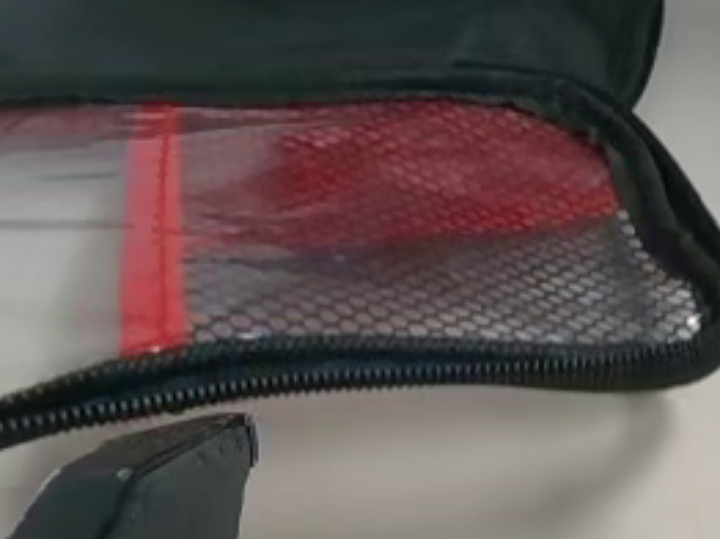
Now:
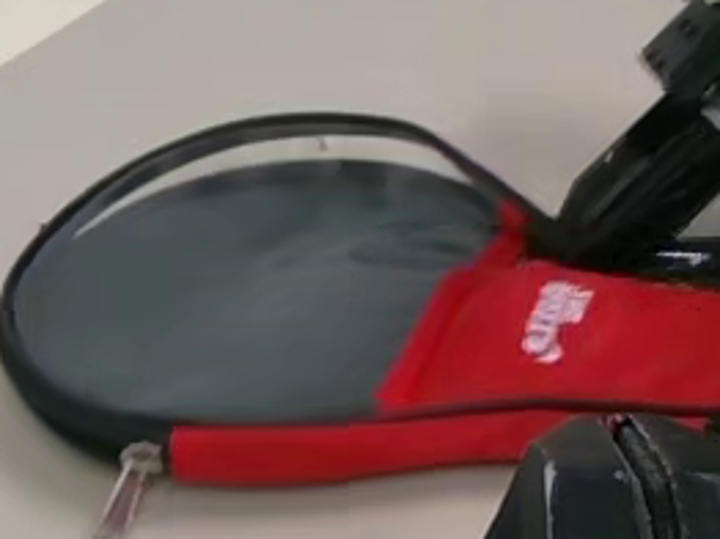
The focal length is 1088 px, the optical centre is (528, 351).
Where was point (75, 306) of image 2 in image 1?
out of view
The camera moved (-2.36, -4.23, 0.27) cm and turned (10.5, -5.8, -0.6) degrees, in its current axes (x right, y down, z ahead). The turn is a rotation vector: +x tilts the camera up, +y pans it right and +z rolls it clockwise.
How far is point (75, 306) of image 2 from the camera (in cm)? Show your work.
Match in image 1: out of view, so can't triangulate
Estimated depth ≈ 36.6 cm
